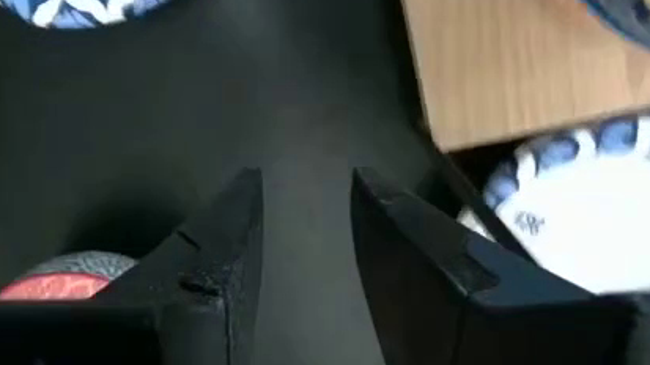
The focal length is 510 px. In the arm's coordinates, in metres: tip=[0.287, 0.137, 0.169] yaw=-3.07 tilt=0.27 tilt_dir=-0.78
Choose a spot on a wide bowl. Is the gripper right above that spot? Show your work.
Wide bowl: at (627, 205)
Going straight down, the gripper lands at: (347, 94)
Error right in the picture ≈ 0.143 m
Error up in the picture ≈ -0.054 m
Picture right, in the arm's axes = (cos(yaw), sin(yaw)) = (cos(-3.07), sin(-3.07)) = (-0.997, -0.072)
Picture up, in the arm's axes = (-sin(yaw), cos(yaw)) = (0.072, -0.997)
Move = error right × picture right + error up × picture up = 0.143 × (-0.997, -0.072) + (-0.054) × (0.072, -0.997) = (-0.146, 0.044) m
Goal = tip + move = (0.287, 0.137) + (-0.146, 0.044) = (0.141, 0.181) m
Distance to move = √((-0.146)² + 0.044²) = 0.152 m
Lined up (within 0.02 m)? 0.152 ≥ 0.02, so no
